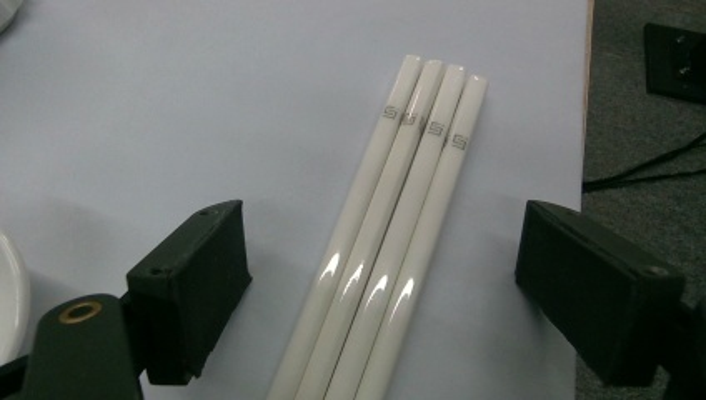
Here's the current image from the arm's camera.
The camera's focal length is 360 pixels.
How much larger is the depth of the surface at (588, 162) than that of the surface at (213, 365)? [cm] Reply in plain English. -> Close to 85 cm.
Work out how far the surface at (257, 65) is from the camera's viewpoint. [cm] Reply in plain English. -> The camera is 14 cm from the surface at (257, 65).
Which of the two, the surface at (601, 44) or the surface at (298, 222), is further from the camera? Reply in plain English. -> I'd go with the surface at (601, 44).
